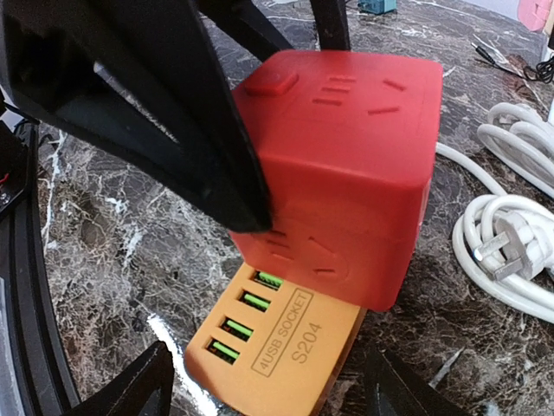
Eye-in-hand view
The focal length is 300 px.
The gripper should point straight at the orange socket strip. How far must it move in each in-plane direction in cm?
Left by 0.0 cm, then up by 0.6 cm
